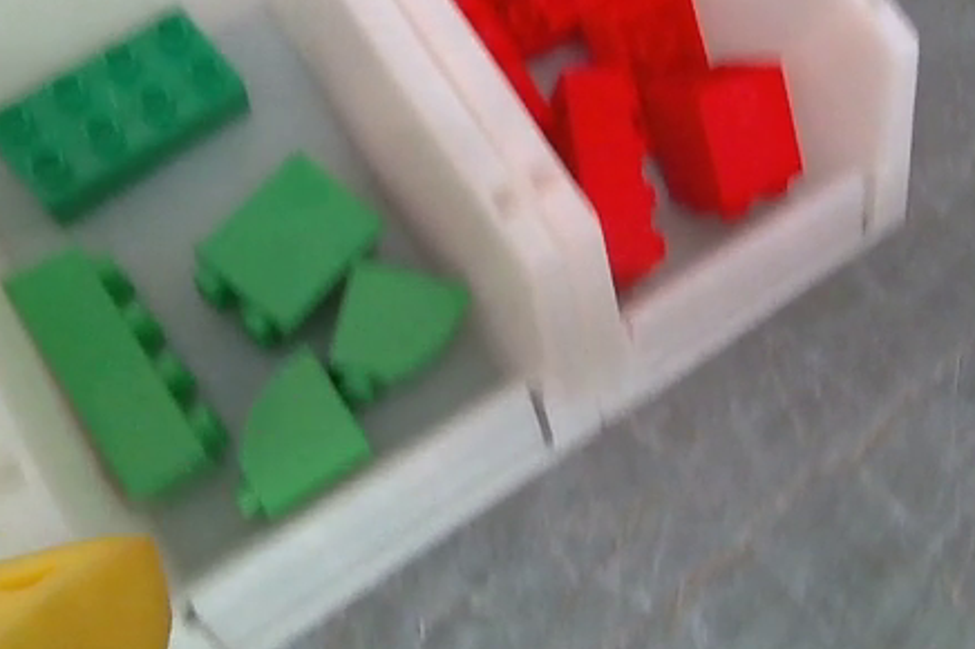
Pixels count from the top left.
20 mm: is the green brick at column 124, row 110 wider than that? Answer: yep
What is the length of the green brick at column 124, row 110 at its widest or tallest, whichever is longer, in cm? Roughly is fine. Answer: 6 cm
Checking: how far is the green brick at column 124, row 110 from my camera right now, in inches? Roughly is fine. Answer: 9 in
